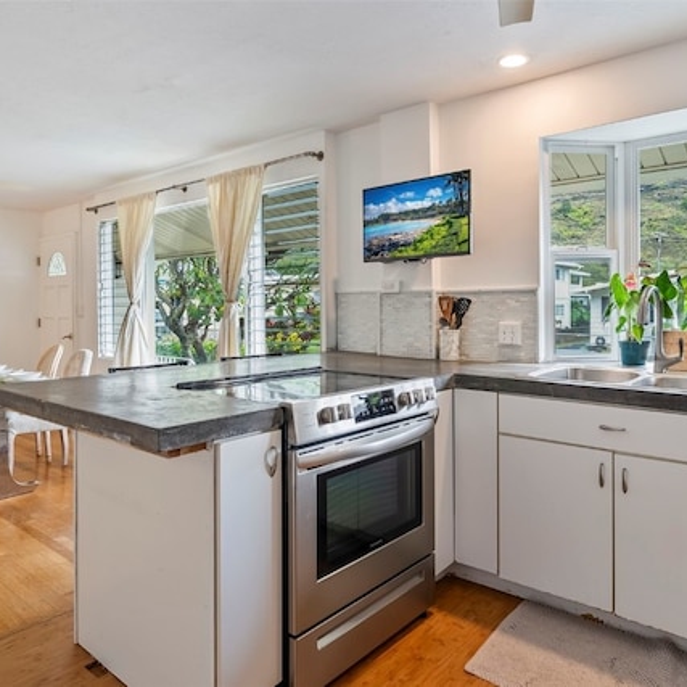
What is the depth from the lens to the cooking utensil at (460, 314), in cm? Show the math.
Edges: (466, 297), (454, 328)
Actual size across the view ≈ 17.8 cm
Size in the image = √((466 - 454)² + (328 - 297)²) = 33 px
Focal length ≈ 550 px
Distance from the camera = focal length · actual size / size in the image = 550 · 17.8 / 33 = 296.7 cm
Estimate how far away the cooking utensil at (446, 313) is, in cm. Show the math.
Edges: (445, 295), (445, 327)
Actual size across the view ≈ 17.3 cm
Size in the image = 327 - 295 = 32 px
Distance from the camera = focal length · actual size / size in the image = 550 · 17.3 / 32 = 297.3 cm
